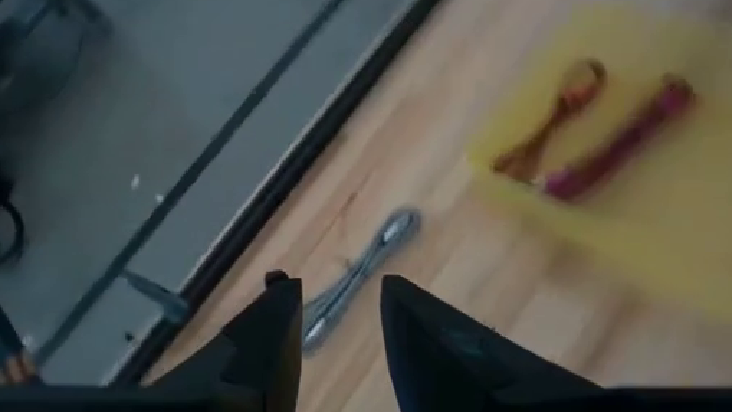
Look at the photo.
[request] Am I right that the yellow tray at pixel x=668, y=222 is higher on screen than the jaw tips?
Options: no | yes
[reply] yes
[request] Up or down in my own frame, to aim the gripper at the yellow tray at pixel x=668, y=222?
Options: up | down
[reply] down
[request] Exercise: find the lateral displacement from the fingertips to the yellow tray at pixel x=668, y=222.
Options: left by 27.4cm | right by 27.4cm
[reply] right by 27.4cm
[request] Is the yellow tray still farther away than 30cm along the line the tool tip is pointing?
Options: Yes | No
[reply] No
